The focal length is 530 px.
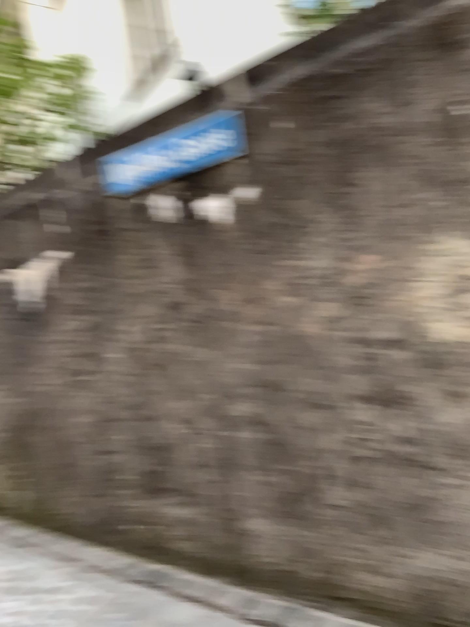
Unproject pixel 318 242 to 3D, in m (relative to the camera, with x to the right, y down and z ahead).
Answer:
(0.34, -0.29, 2.18)

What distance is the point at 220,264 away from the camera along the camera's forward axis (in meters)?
2.46

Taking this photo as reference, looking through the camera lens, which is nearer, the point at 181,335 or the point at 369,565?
the point at 369,565

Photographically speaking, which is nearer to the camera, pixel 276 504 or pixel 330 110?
pixel 330 110

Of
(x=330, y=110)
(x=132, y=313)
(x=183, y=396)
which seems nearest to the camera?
(x=330, y=110)

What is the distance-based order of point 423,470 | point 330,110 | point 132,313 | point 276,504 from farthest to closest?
point 132,313, point 276,504, point 330,110, point 423,470

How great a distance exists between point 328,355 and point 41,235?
201 cm

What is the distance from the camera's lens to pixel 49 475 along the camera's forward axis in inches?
127

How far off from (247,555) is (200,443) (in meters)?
0.54

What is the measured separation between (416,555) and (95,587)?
1563 millimetres

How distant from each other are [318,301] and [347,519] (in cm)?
89

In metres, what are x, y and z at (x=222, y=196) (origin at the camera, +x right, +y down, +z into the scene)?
(-0.06, -0.54, 2.45)

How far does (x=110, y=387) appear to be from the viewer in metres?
2.90

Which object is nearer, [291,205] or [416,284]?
[416,284]

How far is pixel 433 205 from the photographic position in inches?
75.2

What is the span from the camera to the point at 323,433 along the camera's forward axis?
2172 mm

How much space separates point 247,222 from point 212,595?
1681mm

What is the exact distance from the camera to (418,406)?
1.94 metres

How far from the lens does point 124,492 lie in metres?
2.84

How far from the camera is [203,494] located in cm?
253

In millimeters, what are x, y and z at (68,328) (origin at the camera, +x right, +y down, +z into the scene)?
(-987, 97, 3100)

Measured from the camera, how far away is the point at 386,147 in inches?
79.1

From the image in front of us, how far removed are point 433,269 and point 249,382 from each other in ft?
3.06
